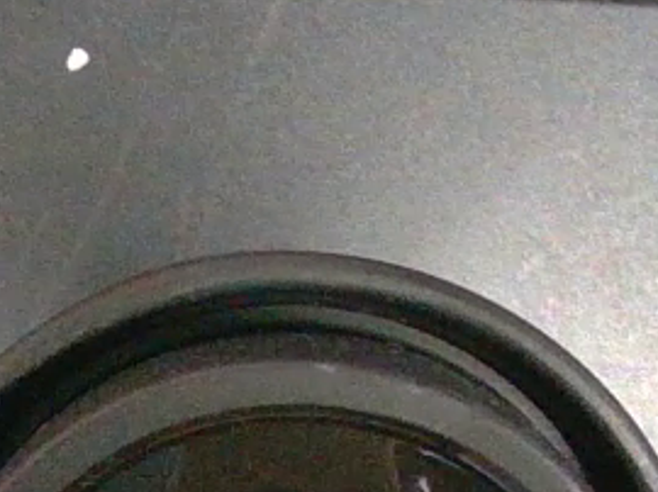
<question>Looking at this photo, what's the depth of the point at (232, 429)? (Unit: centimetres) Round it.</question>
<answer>8</answer>
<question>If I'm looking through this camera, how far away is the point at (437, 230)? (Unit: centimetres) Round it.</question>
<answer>21</answer>
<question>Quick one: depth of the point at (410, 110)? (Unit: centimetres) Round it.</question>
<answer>21</answer>
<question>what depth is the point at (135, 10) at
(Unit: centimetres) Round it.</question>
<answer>20</answer>
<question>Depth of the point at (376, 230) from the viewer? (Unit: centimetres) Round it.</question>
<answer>21</answer>
